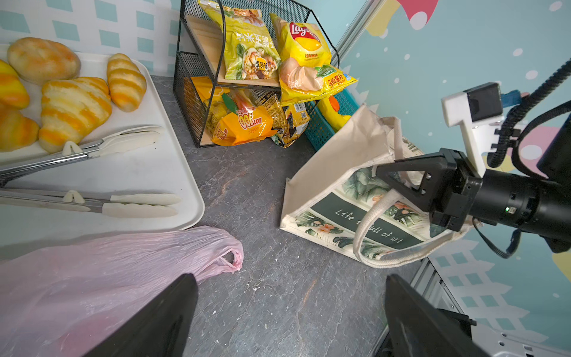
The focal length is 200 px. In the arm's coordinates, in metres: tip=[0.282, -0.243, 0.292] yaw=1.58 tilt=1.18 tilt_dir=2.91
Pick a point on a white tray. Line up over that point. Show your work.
White tray: at (155, 172)
Going straight down, the gripper lands at: (190, 321)
Error right in the picture ≈ -0.115 m
Error up in the picture ≈ 0.202 m
Picture right, in the arm's axes = (cos(yaw), sin(yaw)) = (cos(1.58), sin(1.58)) = (-0.009, 1.000)
Picture up, in the arm's axes = (-sin(yaw), cos(yaw)) = (-1.000, -0.009)
Move = error right × picture right + error up × picture up = -0.115 × (-0.009, 1.000) + 0.202 × (-1.000, -0.009) = (-0.201, -0.117) m
Goal = tip + move = (0.282, -0.243) + (-0.201, -0.117) = (0.081, -0.360) m
Distance to move = √((-0.201)² + (-0.117)²) = 0.233 m
Lined up already (within 0.02 m)? 0.233 ≥ 0.02, so no
